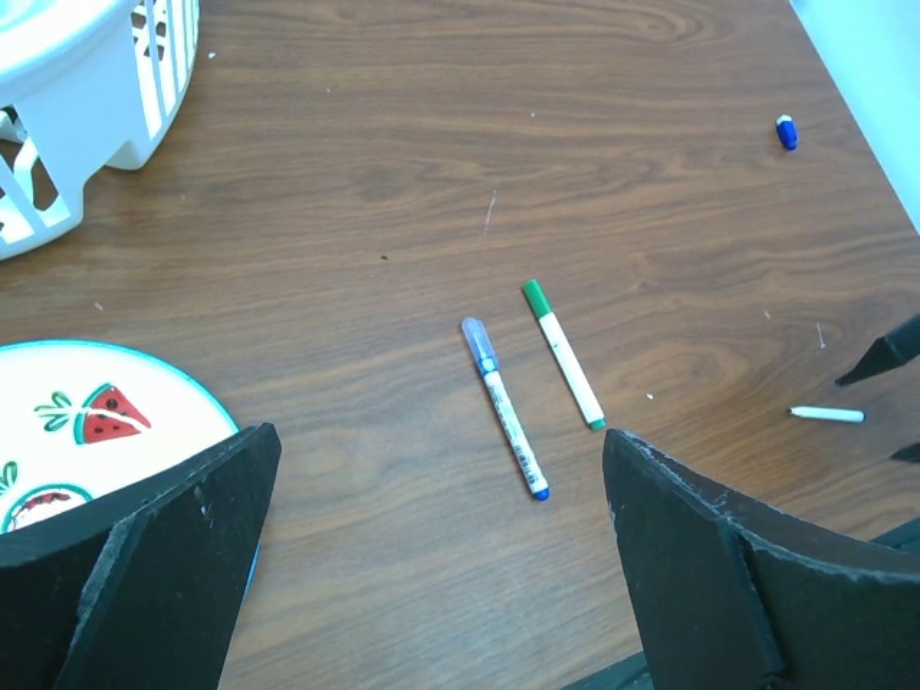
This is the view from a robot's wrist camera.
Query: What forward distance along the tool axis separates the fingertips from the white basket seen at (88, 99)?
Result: That'd be 0.196 m.
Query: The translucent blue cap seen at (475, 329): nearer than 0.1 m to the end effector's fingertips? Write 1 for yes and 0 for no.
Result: 0
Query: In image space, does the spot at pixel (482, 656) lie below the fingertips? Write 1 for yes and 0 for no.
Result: 1.
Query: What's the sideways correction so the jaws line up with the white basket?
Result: Approximately 0.179 m to the left.
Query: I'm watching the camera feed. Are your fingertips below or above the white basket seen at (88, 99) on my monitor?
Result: In the image, the fingertips are below the white basket seen at (88, 99).
